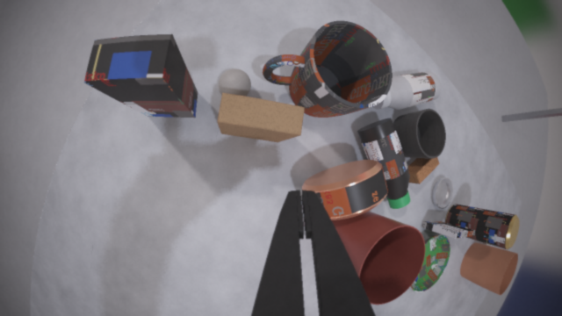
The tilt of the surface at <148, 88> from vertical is 0°.
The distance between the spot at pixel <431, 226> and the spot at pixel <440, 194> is 6.2 centimeters.
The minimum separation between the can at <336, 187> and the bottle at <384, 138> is 1.3 centimeters.
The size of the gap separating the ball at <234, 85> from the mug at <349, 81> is 1.6 centimeters.
